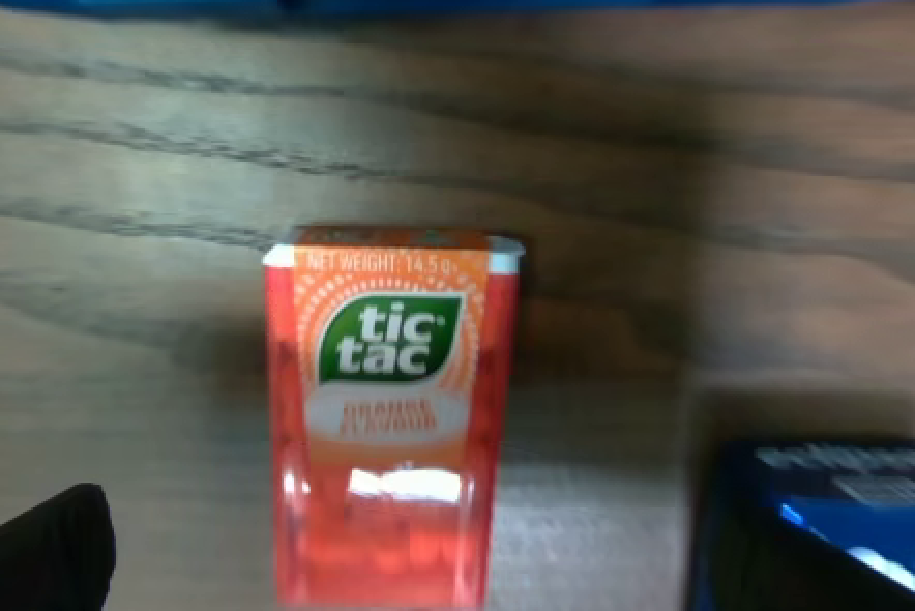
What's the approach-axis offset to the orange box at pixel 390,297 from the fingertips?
~2.3 cm.
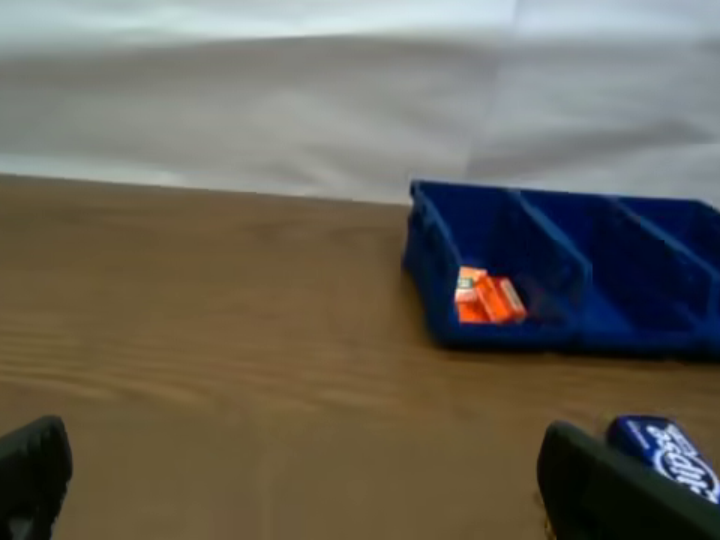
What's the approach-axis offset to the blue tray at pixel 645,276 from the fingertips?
~31.8 cm.
